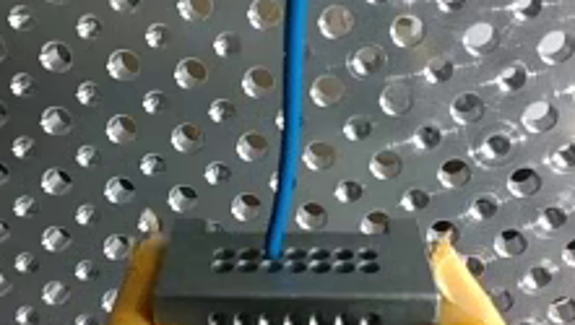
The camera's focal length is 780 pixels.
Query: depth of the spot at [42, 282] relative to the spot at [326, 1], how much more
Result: Relative to the camera, the spot at [42, 282] is deeper than the spot at [326, 1] by 43 millimeters.
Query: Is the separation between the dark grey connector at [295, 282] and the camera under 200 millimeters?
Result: Yes
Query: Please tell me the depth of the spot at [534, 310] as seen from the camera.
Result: Seen from the camera, the spot at [534, 310] lies at a depth of 244 millimeters.
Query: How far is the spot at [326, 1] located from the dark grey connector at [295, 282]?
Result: The direct distance between the spot at [326, 1] and the dark grey connector at [295, 282] works out to 120 millimeters.
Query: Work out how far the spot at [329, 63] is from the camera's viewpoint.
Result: Seen from the camera, the spot at [329, 63] lies at a depth of 222 millimeters.
